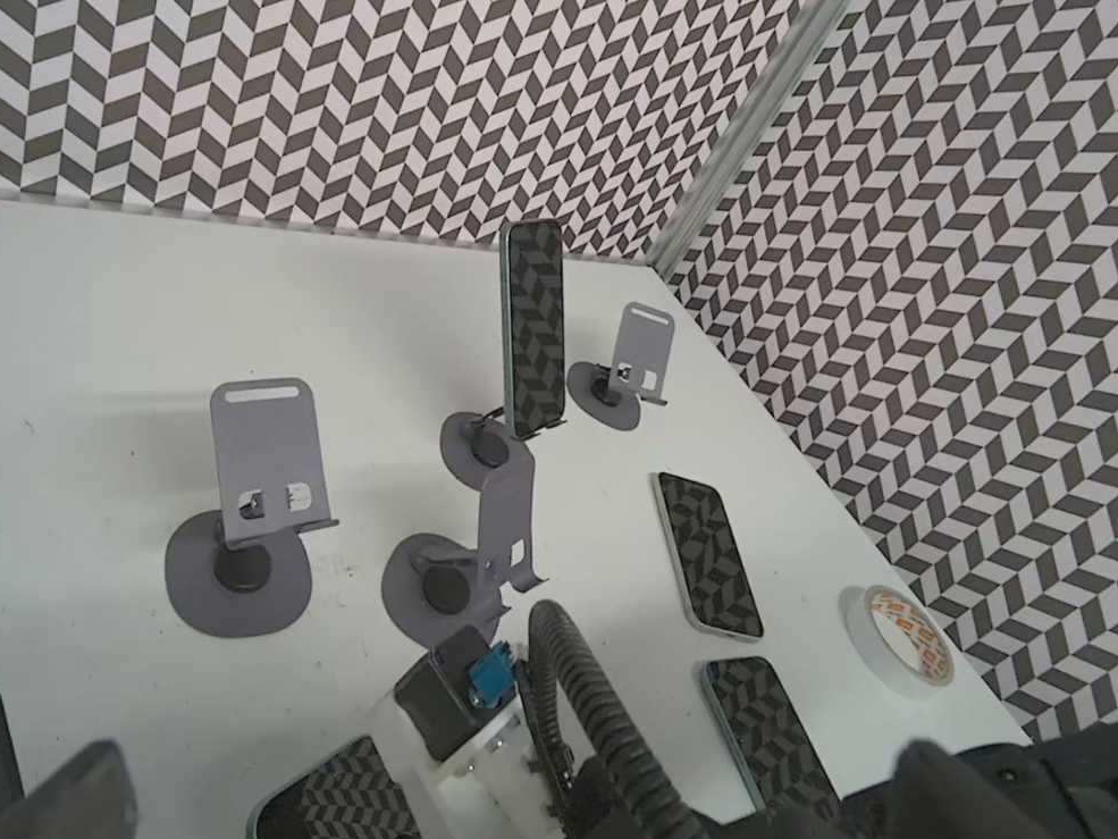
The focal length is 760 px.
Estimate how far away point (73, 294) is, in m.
0.545
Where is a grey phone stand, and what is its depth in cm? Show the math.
Position in the image: (445, 581)
Edges: (400, 629), (531, 520)
Span in the image = √((531 − 400)² + (629 − 520)²) = 170 px
Real span ≈ 10.5 cm
Depth = focal length × real span ÷ span in the image = 760 × 10.5 ÷ 170 = 46.9 cm
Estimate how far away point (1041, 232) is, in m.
0.722
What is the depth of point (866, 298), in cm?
85.2
